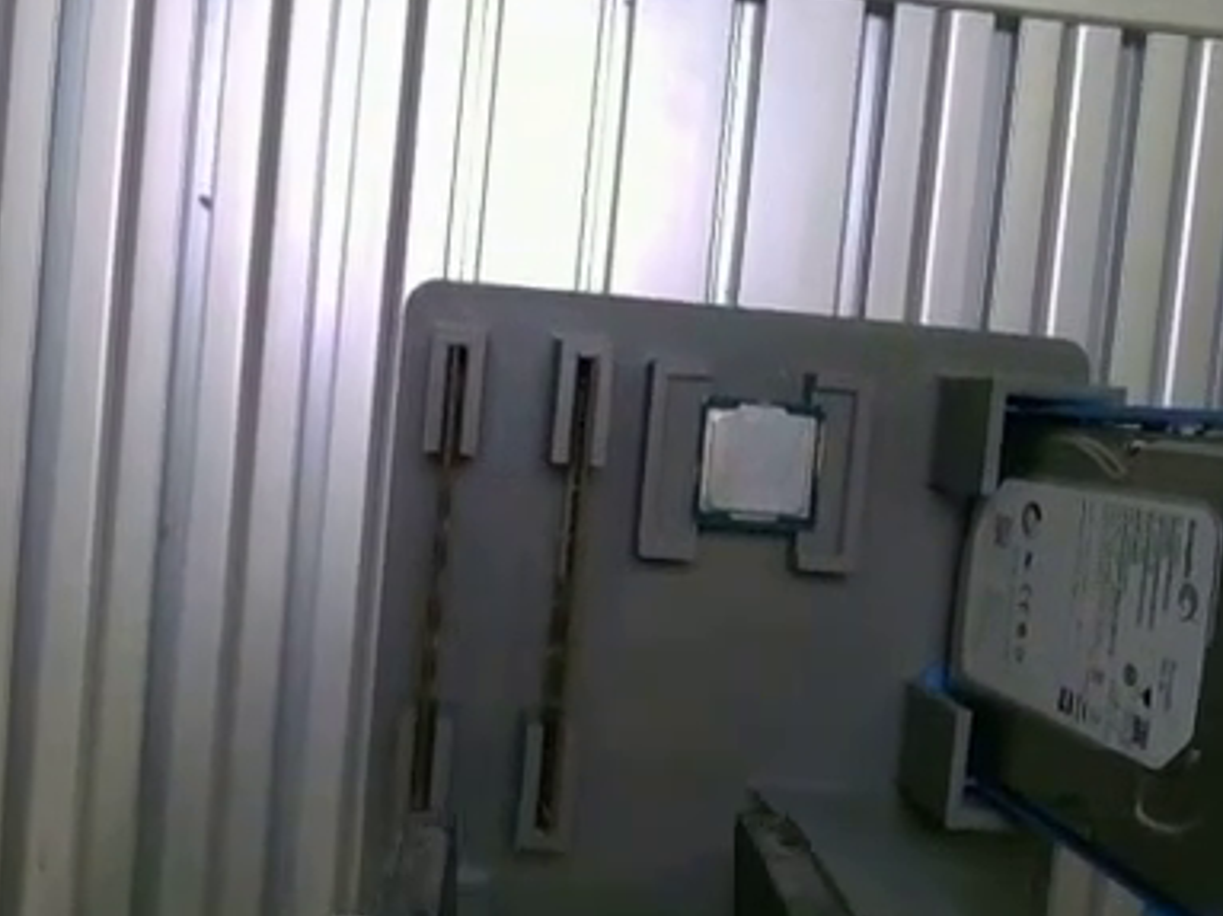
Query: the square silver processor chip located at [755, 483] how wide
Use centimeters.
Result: Just about 3.4 centimeters.
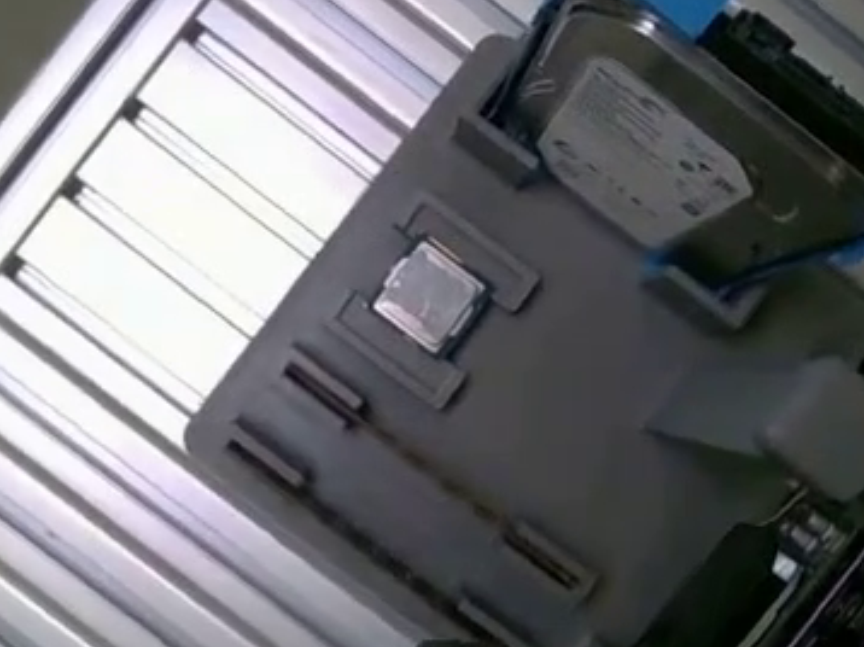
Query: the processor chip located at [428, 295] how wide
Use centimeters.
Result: Just about 3.6 centimeters.
